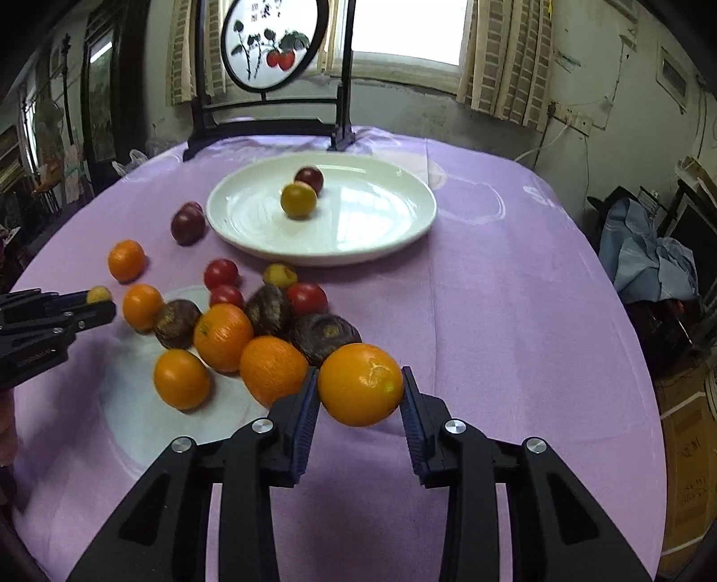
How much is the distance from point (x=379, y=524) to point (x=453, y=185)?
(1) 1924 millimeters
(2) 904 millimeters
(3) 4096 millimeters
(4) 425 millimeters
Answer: 4
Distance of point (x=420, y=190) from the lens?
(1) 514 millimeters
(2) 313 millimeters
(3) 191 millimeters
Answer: 2
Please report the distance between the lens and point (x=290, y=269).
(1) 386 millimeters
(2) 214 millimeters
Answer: 2
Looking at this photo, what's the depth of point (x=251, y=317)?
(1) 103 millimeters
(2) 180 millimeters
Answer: 2
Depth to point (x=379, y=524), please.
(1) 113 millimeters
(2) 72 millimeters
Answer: 1
